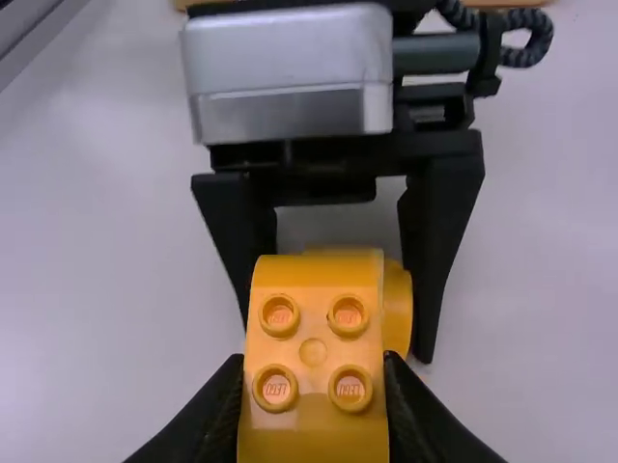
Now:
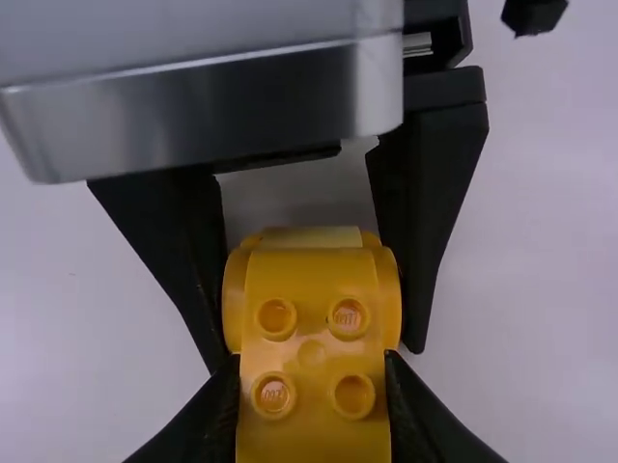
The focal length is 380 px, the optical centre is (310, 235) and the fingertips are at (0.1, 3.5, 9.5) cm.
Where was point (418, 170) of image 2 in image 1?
[429, 201]
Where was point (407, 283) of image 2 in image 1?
[418, 299]
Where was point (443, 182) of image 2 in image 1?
[446, 212]
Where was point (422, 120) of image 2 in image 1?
[432, 163]
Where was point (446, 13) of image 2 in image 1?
[454, 93]
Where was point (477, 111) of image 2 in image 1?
[475, 160]
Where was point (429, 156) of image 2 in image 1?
[436, 191]
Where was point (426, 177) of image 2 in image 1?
[434, 207]
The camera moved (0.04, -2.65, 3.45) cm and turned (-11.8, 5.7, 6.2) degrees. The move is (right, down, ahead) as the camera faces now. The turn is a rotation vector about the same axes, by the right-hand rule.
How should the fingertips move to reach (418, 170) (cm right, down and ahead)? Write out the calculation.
Match in image 1: (429, 201)
Lens distortion: small
Without the rotation = (429, 201) rotated by (11.8, -5.7, -6.2) degrees = (384, 110)
Shift in y = 110 - 170 = -60 px
Pixels from centre = 110 - 235 = -125 px
Depth = (focal length * move down - pixels from centre * move ahead) / shift = (380 * (-2.65) - (-125) * 3.45) / (-60) = (-1007 - (-431.25)) / (-60) = -575.75 / (-60) = 9.6 cm
Right of the camera = (x - centre x) * depth / focal length = (418 - 310) * 9.6 / 380 = 2.7 cm
Down from the camera = (y - centre y) * depth / focal length = (170 - 235) * 9.6 / 380 = -1.6 cm
Offset = (right, down, depth) - fingertips = (2.7, -1.6, 9.6) - (0.1, 3.5, 9.5) = (2.6, -5.1, 0.1) cm
Between the fingers? no
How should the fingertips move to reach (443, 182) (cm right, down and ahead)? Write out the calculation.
Match in image 1: (446, 212)
Lens distortion: small
Without the rotation = (446, 212) rotated by (11.8, -5.7, -6.2) degrees = (401, 120)
Shift in y = 120 - 182 = -62 px
Pixels from centre = 120 - 235 = -115 px
Depth = (focal length * move down - pixels from centre * move ahead) / shift = (380 * (-2.65) - (-115) * 3.45) / (-62) = (-1007 - (-396.75)) / (-62) = -610.25 / (-62) = 9.8 cm
Right of the camera = (x - centre x) * depth / focal length = (443 - 310) * 9.8 / 380 = 3.4 cm
Down from the camera = (y - centre y) * depth / focal length = (182 - 235) * 9.8 / 380 = -1.4 cm
Offset = (right, down, depth) - fingertips = (3.4, -1.4, 9.8) - (0.1, 3.5, 9.5) = (3.3, -4.9, 0.3) cm
Between the fingers? no
